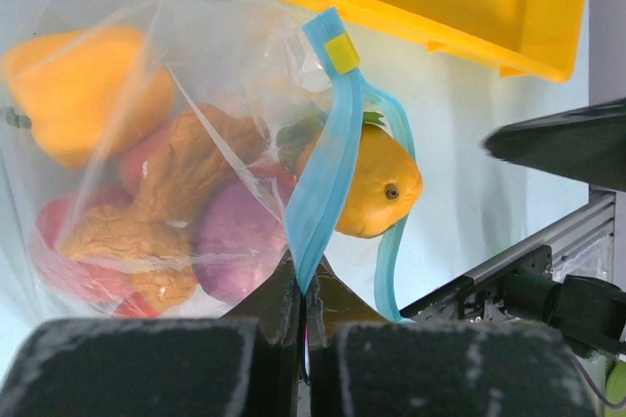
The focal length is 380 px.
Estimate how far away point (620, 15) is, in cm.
58.4
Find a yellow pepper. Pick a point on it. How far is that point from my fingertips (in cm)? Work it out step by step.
Where the fingertips would meet: at (305, 253), depth ≈ 14.9 cm
Yellow pepper: at (91, 88), depth ≈ 22.8 cm
Forward = object depth - fingertip depth = 22.8 - 14.9 = 7.9 cm
Right of the fingertips ≈ -12.9 cm
Down from the fingertips ≈ -8.8 cm
Total distance = √(forward² + right² + down²) = √(7.9² + (-12.9)² + (-8.8)²) = 17.5 cm
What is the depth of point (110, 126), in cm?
23.3
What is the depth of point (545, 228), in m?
0.572
